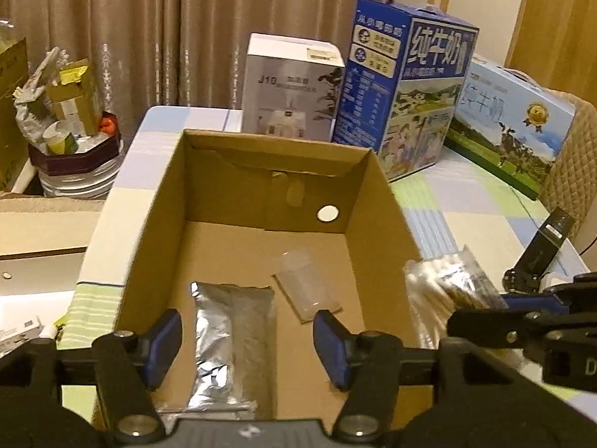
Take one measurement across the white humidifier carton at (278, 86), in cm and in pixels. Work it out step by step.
Physical size ≈ 13.7 cm
Endpoints: (243, 82), (340, 93)
Size in pixels = √((340 − 243)² + (93 − 82)²) = 98 px
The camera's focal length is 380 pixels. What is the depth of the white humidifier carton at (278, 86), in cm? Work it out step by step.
Distance from the camera = focal length × physical size / size in pixels = 380 × 13.7 / 98 = 53.1 cm
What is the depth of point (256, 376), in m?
0.28
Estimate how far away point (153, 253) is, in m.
0.30
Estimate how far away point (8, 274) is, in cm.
61.9
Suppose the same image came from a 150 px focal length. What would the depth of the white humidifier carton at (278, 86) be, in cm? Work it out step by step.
Distance from the camera = focal length × physical size / size in pixels = 150 × 13.7 / 98 = 21.0 cm
